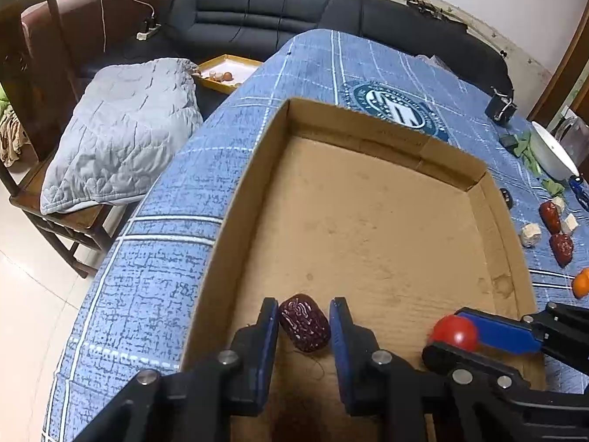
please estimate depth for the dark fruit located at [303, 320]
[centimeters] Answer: roughly 11.5 cm
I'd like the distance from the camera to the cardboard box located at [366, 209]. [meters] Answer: roughly 0.188 m
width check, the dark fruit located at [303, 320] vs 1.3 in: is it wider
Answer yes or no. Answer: no
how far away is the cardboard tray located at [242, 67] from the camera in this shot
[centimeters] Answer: roughly 92.0 cm
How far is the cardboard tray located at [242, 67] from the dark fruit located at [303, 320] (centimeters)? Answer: roughly 110.7 cm
